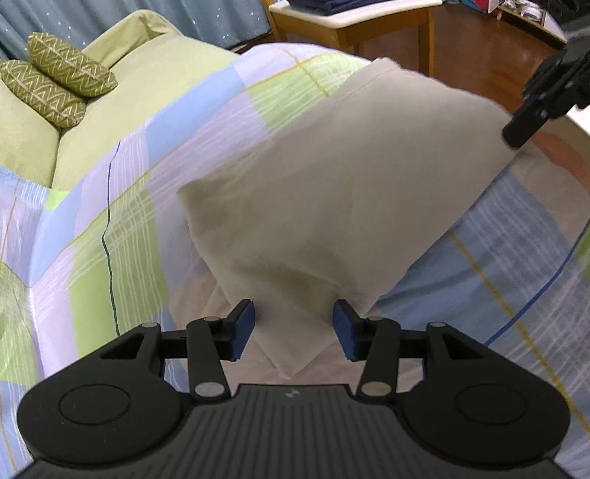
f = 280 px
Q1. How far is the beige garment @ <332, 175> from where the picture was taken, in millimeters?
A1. 182 millimeters

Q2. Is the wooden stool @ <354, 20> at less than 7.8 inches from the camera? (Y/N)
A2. N

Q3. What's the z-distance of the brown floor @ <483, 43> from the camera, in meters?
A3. 0.970 meters

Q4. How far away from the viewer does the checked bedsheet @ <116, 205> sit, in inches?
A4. 10.4 inches

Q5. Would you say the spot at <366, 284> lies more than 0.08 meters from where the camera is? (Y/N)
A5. Y

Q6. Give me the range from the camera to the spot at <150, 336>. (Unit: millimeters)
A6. 81 millimeters

